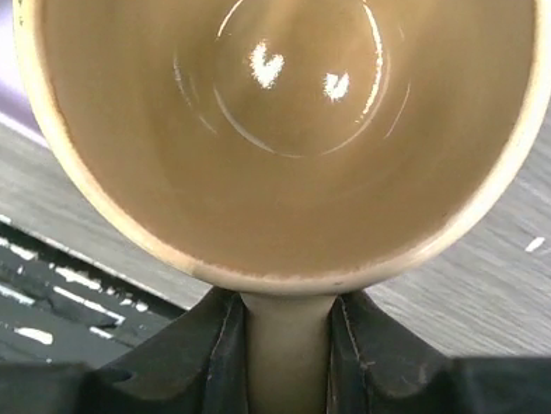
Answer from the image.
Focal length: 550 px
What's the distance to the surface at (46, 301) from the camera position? Roughly 22.1 centimetres
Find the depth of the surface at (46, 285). Roughly 22.0 centimetres
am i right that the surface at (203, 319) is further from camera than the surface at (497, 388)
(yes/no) Yes
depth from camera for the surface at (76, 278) Roughly 22.1 centimetres
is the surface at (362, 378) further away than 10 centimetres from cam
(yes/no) No
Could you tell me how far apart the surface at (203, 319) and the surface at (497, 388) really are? Roughly 7.4 centimetres
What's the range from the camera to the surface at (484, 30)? Roughly 10.9 centimetres
